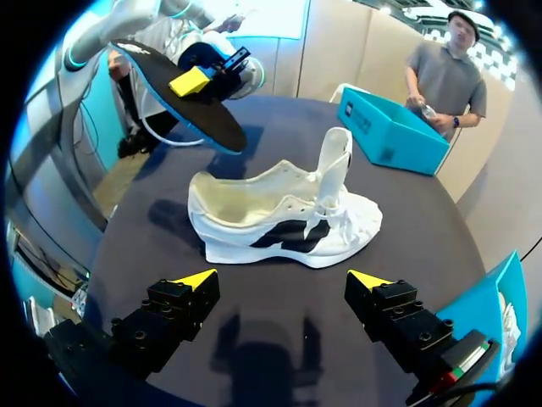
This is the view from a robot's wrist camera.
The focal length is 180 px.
The camera's distance to point (361,259) comes out to 26.2 centimeters.
Seen from the camera, point (147,192) lies at a depth of 31.1 centimeters.
From where the picture was taken, point (362,258) is about 26.4 centimeters away.
Of point (182,303) and point (150,209), the one nearer the lens is point (182,303).
Relative to the camera, point (414,210) sits at a depth of 34.9 centimeters.
In the real scene, point (361,259) and point (182,303) are separated by 26.6 centimeters, point to point.
Point (414,210) and point (176,219) are 51.5 centimeters apart.
Point (176,219) has a depth from the camera of 27.9 centimeters.
